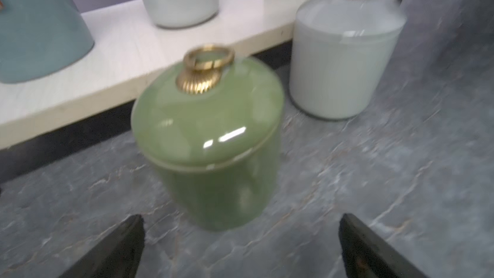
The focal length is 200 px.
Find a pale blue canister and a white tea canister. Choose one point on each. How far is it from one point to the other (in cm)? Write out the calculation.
Pale blue canister: pixel (22, 40), depth ≈ 13.7 cm
White tea canister: pixel (349, 23), depth ≈ 12.8 cm
Difference in the image plane ≈ 22.1 cm
Depth difference = 13.7 - 12.8 = 0.9 cm
Distance = sqrt(difference in the image plane^2 + depth difference^2) = sqrt(22.1^2 + 0.9^2) = 22.1 cm
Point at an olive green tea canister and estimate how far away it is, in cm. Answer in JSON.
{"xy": [207, 113], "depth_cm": 8.4}
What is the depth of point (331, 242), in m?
0.117
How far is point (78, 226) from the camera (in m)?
0.138
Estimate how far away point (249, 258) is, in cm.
11.6
